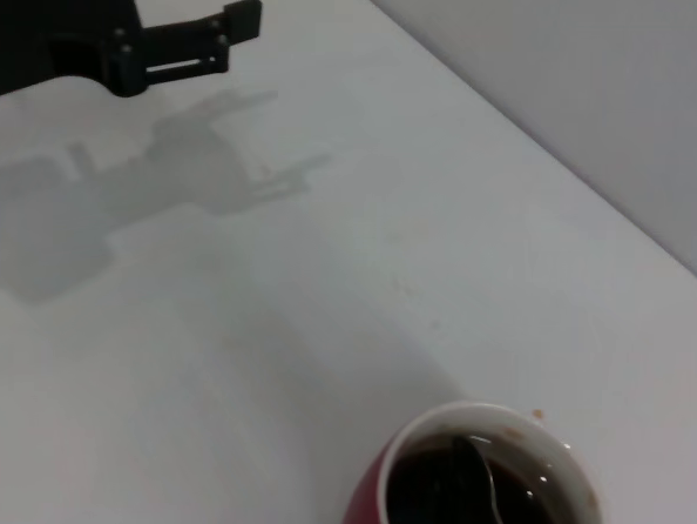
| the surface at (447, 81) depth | 50.4 centimetres |
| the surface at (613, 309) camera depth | 39.8 centimetres |
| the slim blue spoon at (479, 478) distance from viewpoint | 26.0 centimetres |
